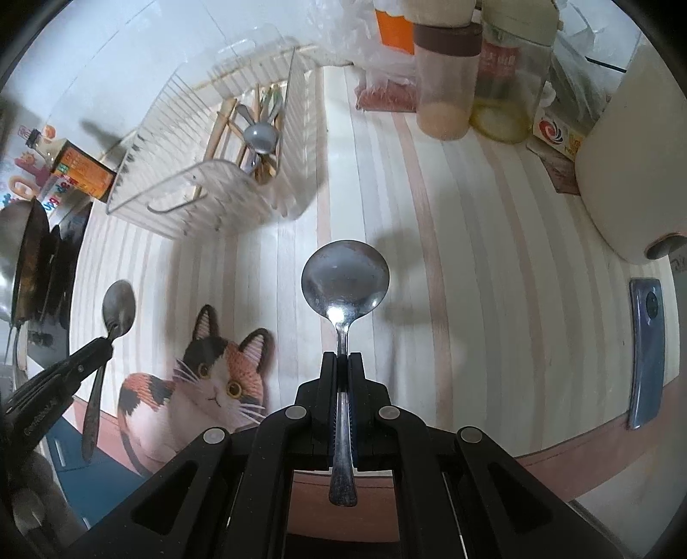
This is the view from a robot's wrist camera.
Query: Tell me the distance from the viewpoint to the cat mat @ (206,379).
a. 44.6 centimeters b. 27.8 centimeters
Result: b
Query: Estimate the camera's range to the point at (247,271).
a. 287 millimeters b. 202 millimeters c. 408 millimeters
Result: a
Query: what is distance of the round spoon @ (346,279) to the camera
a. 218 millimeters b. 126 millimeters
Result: b
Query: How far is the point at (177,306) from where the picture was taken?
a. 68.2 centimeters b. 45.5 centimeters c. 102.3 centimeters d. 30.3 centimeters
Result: d
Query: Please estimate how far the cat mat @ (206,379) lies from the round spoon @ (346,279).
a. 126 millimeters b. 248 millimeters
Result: b
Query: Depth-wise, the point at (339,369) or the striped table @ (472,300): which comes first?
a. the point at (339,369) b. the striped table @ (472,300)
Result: a
